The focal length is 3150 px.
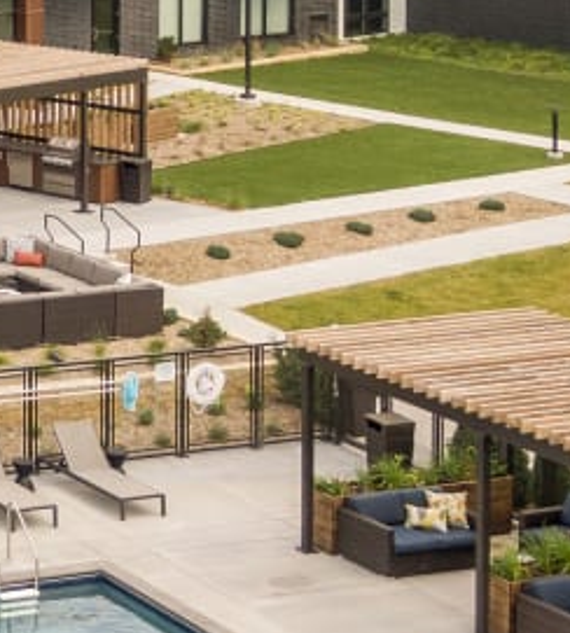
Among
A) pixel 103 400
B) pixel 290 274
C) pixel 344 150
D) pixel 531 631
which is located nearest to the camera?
pixel 531 631

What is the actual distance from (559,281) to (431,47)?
88.1 ft

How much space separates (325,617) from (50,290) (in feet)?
47.4

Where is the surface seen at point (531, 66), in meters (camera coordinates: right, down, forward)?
(5.63, -5.71, 72.51)

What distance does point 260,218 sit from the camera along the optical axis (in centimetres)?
5309

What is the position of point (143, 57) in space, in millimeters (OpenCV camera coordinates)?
(-3234, -5930, 72254)

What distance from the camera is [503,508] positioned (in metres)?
35.5

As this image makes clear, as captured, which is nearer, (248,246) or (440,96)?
(248,246)

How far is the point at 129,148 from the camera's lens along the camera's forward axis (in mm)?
56451

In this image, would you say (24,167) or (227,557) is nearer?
(227,557)

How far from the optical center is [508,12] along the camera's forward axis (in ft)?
248

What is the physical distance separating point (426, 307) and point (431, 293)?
767 millimetres

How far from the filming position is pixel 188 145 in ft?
196

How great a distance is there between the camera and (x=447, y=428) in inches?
1621

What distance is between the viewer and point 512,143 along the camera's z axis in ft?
199

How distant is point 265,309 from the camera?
1839 inches

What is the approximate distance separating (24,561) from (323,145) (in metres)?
26.1

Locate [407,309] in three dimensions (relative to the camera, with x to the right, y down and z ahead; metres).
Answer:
(1.83, -0.10, 47.18)

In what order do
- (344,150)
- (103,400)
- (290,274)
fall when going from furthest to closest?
(344,150), (290,274), (103,400)

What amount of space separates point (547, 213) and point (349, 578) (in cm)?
2033

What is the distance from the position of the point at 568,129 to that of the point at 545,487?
91.1 ft

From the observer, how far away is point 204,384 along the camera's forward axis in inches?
1519
